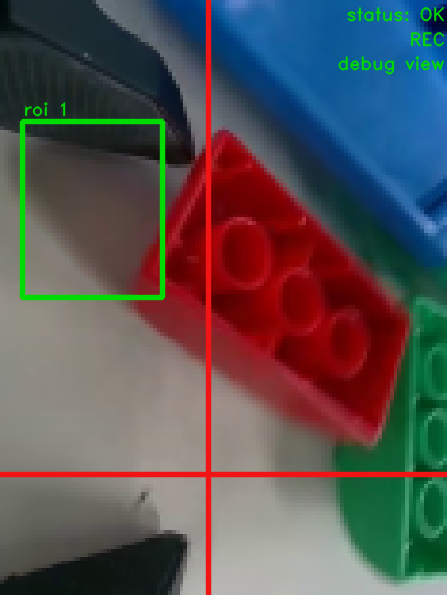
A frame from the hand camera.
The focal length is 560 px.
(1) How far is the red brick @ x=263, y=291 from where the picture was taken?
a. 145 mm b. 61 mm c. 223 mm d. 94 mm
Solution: d. 94 mm
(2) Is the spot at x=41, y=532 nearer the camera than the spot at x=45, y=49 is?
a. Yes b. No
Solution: b. No
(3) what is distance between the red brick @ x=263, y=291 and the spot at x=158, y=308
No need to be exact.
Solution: 18 mm
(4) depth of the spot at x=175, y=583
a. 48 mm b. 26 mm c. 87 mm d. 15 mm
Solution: c. 87 mm
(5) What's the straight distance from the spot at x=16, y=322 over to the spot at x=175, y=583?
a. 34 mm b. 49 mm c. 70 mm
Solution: b. 49 mm
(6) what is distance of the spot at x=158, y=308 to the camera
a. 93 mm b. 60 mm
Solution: a. 93 mm
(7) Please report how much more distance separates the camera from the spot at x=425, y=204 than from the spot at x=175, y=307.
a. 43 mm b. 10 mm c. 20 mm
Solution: c. 20 mm
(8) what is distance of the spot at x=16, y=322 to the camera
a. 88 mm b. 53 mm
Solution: a. 88 mm
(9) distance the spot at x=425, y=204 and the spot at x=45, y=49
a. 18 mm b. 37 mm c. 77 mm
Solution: c. 77 mm
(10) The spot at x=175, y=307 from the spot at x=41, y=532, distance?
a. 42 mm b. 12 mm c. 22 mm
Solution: a. 42 mm
